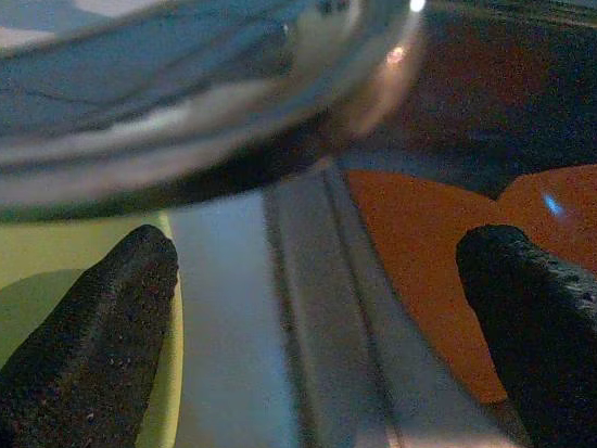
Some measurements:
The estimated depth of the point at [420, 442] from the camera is 0.103 meters.
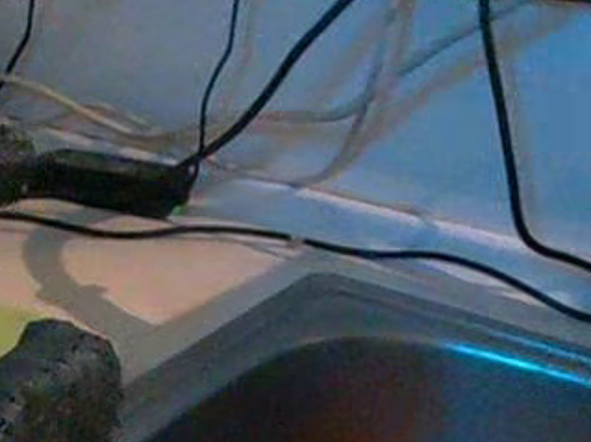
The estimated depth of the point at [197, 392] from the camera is 0.369 meters.
